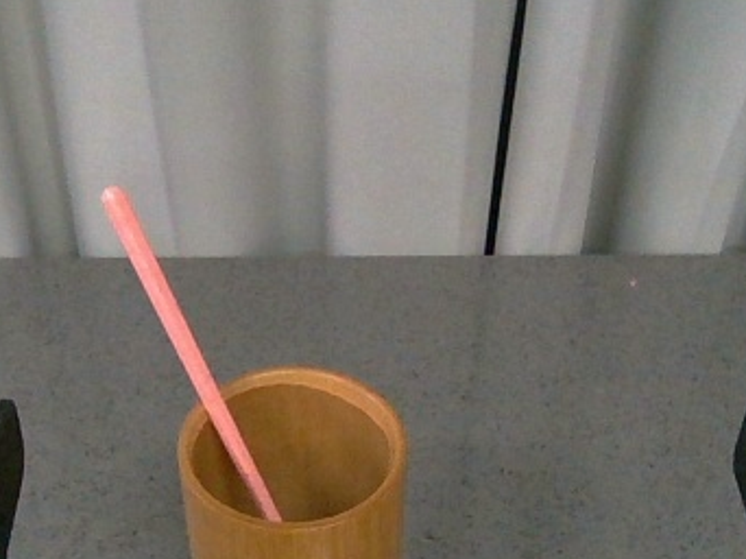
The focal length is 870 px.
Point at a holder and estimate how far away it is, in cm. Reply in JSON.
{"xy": [293, 557], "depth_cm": 28.4}
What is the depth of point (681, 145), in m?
0.636
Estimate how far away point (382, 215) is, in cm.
66.0
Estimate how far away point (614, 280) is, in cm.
63.8
